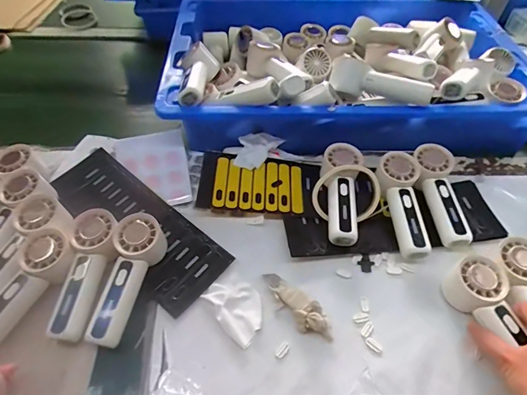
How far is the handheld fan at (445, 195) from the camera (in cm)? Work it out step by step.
Edge pixels: (428, 143), (452, 247)
Actual size ≈ 15.5 cm
Size in pixels = √((452 − 428)² + (247 − 143)²) = 107 px
Focal length ≈ 360 px
Depth = focal length × actual size / size in pixels = 360 × 15.5 / 107 = 52.1 cm
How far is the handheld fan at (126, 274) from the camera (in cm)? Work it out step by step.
Edge pixels: (147, 213), (110, 348)
Actual size ≈ 17.3 cm
Size in pixels = √((147 − 110)² + (348 − 213)²) = 140 px
Depth = focal length × actual size / size in pixels = 360 × 17.3 / 140 = 44.5 cm
